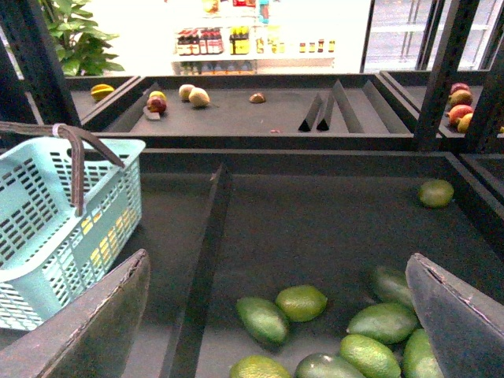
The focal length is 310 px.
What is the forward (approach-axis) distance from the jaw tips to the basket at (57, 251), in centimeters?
Around 25.0 cm forward.
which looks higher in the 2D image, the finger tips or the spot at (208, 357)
The finger tips are higher in the 2D image.
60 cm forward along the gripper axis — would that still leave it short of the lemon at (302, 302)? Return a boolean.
False
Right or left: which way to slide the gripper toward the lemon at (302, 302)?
Right.
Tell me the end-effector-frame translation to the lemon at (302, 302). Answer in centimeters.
Measured from the fingertips in gripper coordinates, the lemon at (302, 302) lies 7.2 cm to the right, 34.2 cm down and 27.8 cm forward.
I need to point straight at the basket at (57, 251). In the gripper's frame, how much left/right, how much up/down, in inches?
The in-plane displacement from the gripper axis to the basket at (57, 251) amounts to 10.8 in to the left and 8.3 in down.
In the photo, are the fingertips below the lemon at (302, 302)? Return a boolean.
False.
